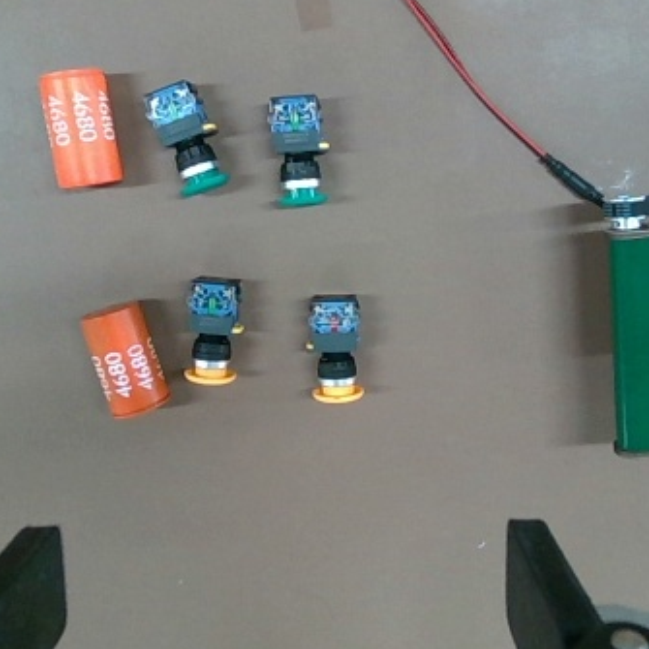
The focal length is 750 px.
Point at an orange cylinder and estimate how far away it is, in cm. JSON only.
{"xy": [80, 126], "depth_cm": 52.7}
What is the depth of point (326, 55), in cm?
55.0
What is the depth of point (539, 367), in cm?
57.9
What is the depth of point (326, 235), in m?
0.573
